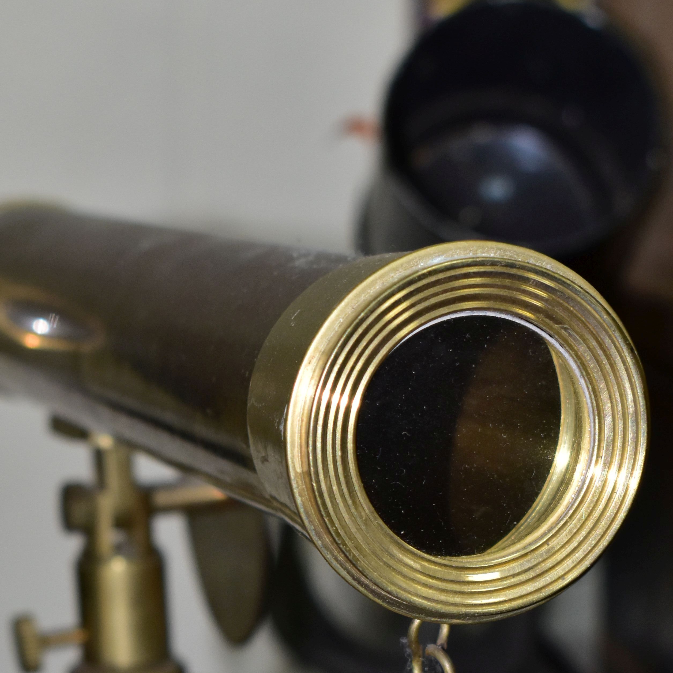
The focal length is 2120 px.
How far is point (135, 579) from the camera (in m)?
0.593
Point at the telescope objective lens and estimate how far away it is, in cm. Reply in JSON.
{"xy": [461, 432], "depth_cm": 37.0}
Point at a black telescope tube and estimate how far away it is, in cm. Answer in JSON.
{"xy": [122, 326], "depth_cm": 46.8}
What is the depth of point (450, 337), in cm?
36.1
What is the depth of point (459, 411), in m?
0.368
